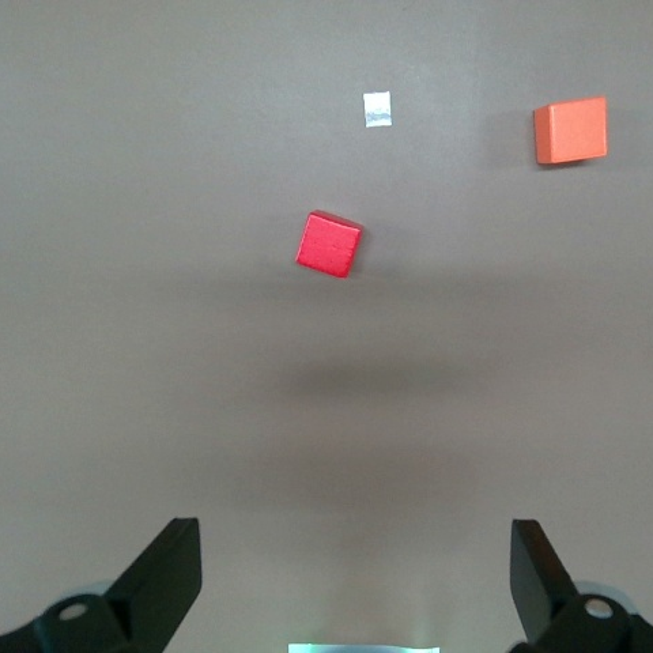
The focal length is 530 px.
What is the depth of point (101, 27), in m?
0.46
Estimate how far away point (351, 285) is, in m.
0.54
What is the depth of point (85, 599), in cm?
10.6
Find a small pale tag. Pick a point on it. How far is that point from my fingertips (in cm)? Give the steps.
Where the fingertips would meet: at (357, 531), depth ≈ 16.4 cm
Small pale tag: at (377, 109), depth ≈ 48.8 cm
Ahead = object depth − fingertip depth = 48.8 − 16.4 = 32.4 cm
Right of the fingertips ≈ -0.2 cm
Down from the fingertips ≈ -26.9 cm
Straight-line distance = √(ahead² + right² + down²) = √(32.4² + (-0.2)² + (-26.9)²) = 42.1 cm
